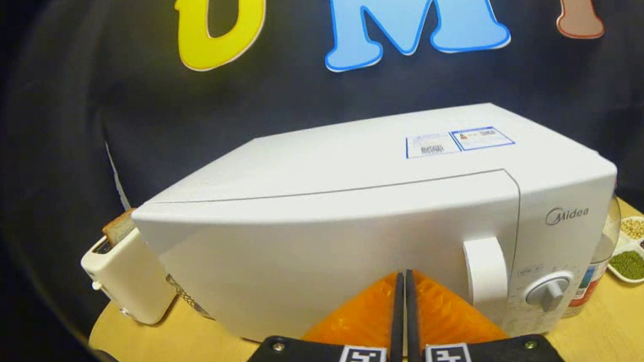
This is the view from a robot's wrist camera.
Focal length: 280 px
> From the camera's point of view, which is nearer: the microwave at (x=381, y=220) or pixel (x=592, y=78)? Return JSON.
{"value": "microwave at (x=381, y=220)"}
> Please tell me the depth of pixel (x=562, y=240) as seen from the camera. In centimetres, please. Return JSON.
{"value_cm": 11.6}
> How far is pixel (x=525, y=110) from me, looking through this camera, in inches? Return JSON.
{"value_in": 15.5}
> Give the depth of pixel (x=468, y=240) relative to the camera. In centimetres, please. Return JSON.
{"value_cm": 13.0}
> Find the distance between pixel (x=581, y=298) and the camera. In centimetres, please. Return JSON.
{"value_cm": 16.4}
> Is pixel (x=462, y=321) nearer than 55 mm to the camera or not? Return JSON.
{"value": false}
